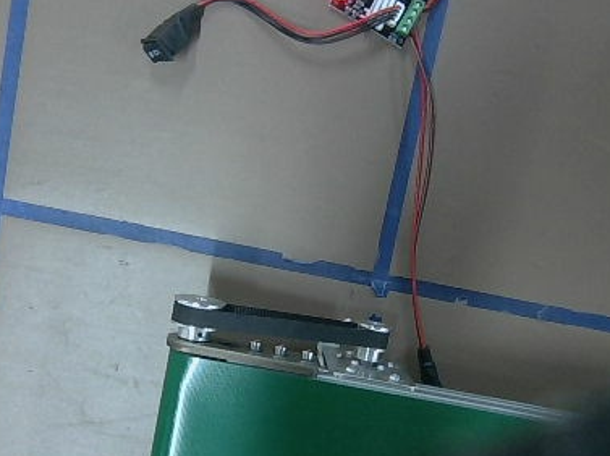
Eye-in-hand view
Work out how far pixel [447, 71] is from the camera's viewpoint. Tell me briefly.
Pixel [447, 71] appears at a camera distance of 46.0cm.

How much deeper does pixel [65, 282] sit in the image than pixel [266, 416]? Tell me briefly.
Taking pixel [266, 416] as the reference, pixel [65, 282] is farther away by 6.3cm.

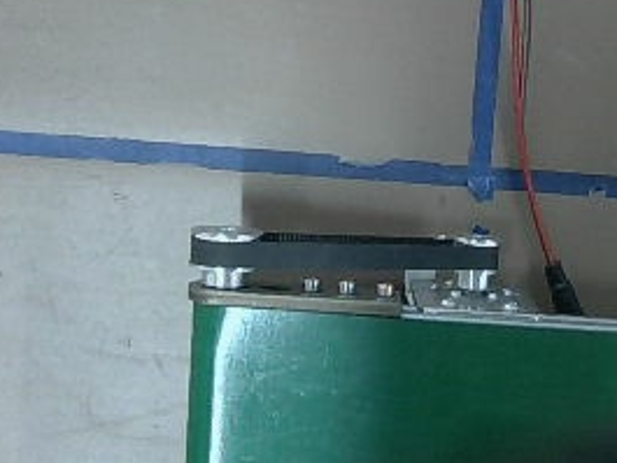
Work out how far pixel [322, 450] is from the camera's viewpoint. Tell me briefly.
Pixel [322, 450] appears at a camera distance of 41.8cm.

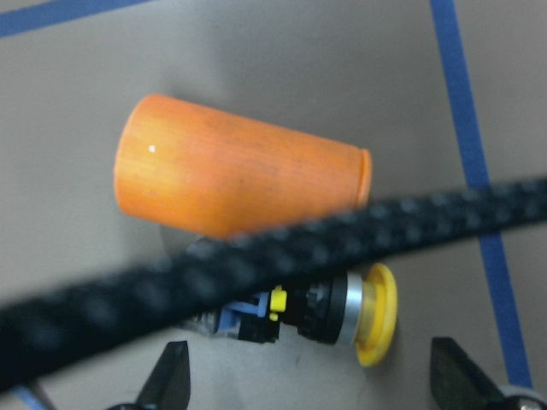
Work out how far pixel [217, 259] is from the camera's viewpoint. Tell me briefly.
Pixel [217, 259] appears at a camera distance of 13.0cm.

